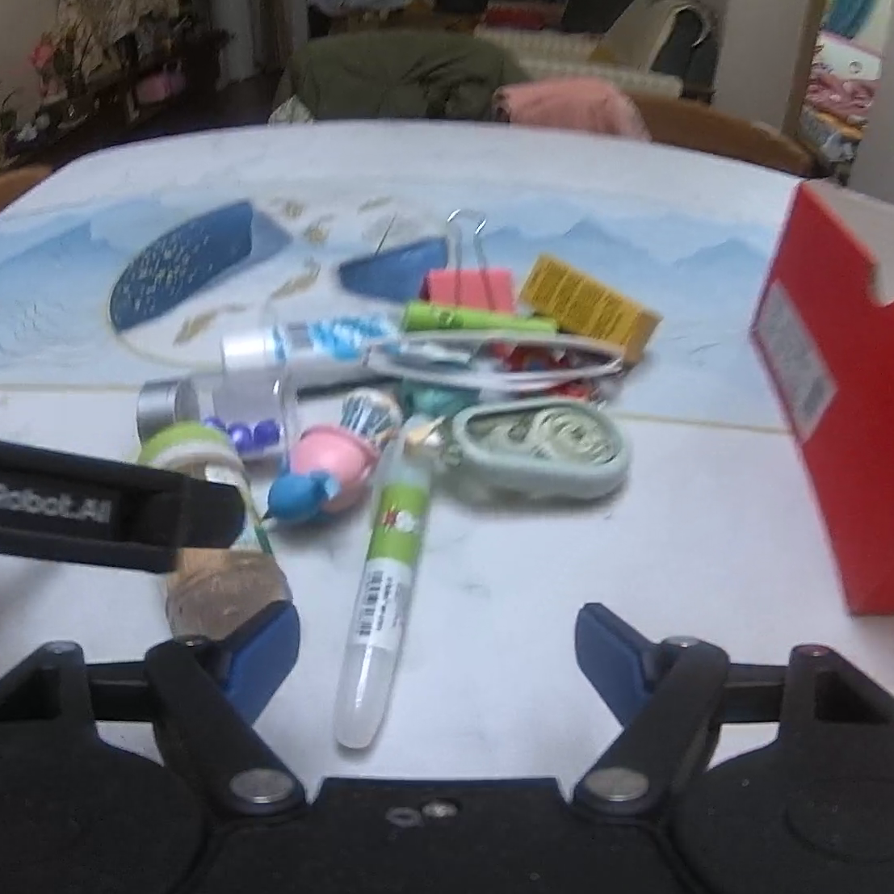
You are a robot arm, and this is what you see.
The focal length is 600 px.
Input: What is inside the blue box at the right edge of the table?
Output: That box is red, not blue.
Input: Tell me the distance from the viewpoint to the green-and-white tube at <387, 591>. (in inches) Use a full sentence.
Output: The range from the camera to the green-and-white tube at <387, 591> is 8.3 inches.
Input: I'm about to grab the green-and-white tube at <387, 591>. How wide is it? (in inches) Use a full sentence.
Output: The width across the green-and-white tube at <387, 591> works out to 0.8 inches.
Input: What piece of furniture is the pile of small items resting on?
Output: A table
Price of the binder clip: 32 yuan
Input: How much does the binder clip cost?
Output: 32 yuan
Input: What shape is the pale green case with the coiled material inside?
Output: It is a long oval with rounded ends.
